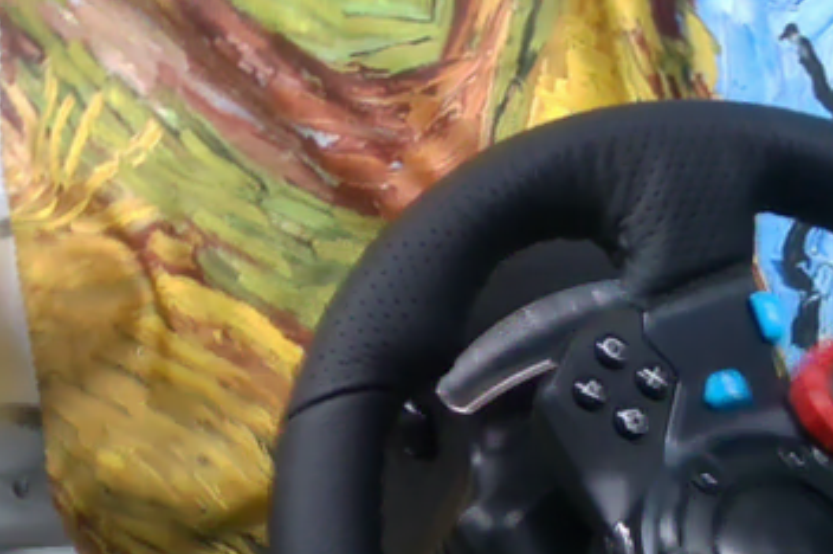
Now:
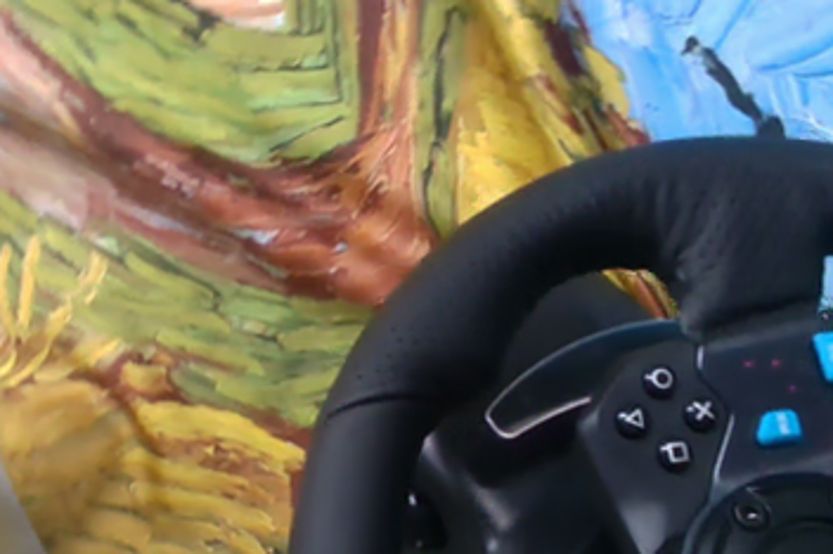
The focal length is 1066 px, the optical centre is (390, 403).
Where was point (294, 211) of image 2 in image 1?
[359, 120]
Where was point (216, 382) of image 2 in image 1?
[240, 273]
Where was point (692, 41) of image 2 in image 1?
[791, 28]
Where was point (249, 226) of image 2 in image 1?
[312, 125]
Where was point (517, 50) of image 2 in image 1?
[618, 2]
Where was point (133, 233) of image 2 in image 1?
[195, 111]
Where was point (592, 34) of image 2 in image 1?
[698, 2]
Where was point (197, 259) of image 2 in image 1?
[252, 149]
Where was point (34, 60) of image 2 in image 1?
out of view
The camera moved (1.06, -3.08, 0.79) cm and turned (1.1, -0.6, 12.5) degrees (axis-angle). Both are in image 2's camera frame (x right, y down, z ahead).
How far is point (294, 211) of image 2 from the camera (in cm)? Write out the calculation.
Match in image 1: (359, 120)
Lens distortion: small
With the camera's turn undone = (359, 120) rotated by (-1.1, 0.6, -12.5) degrees = (312, 154)
Shift in y = 154 - 211 = -57 px
Pixels from centre = 154 - 403 = -249 px
Depth = (focal length * move down - pixels from centre * move ahead) / shift = (1066 * (-3.08) - (-249) * 0.79) / (-57) = (-3283.28 - (-196.71)) / (-57) = -3086.57 / (-57) = 54.2 cm
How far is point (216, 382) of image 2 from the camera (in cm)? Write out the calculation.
Match in image 1: (240, 273)
Lens distortion: small
With the camera's turn undone = (240, 273) rotated by (-1.1, 0.6, -12.5) degrees = (229, 328)
Shift in y = 328 - 382 = -54 px
Pixels from centre = 328 - 403 = -75 px
Depth = (focal length * move down - pixels from centre * move ahead) / shift = (1066 * (-3.08) - (-75) * 0.79) / (-54) = (-3283.28 - (-59.25)) / (-54) = -3224.03 / (-54) = 59.7 cm
